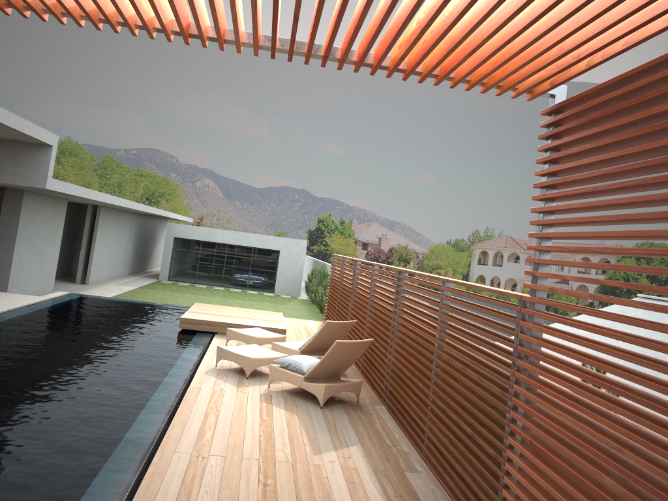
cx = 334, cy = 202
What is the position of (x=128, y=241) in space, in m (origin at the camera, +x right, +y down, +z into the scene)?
(-9.55, 1.81, 26.83)

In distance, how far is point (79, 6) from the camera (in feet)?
10.9

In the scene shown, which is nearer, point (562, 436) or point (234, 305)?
point (562, 436)

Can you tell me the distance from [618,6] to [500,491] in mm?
3082

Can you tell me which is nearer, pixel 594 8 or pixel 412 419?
pixel 594 8

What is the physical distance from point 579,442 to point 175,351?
703 cm

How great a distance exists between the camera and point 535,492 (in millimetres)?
3402

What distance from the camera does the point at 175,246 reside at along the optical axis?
27.8 m

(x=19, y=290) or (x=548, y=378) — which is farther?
(x=19, y=290)

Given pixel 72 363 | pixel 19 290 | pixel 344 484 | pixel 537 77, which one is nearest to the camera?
pixel 537 77

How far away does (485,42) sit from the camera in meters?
3.06

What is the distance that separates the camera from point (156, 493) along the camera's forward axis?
4112 mm

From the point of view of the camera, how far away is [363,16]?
2938 millimetres

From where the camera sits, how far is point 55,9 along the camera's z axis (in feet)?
11.4

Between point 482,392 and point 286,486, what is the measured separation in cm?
169

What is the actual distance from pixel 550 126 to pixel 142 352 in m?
6.90

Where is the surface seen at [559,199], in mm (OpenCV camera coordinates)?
(1465, -18, 3747)

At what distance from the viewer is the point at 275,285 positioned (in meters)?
28.1

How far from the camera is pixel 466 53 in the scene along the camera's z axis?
331 centimetres

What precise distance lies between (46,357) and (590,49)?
7.40 m

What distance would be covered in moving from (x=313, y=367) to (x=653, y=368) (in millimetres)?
4863

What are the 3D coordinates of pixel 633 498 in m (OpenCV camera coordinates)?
(1.34, 1.32, 2.57)

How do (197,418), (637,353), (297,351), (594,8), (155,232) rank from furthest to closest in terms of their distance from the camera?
(155,232)
(297,351)
(197,418)
(637,353)
(594,8)
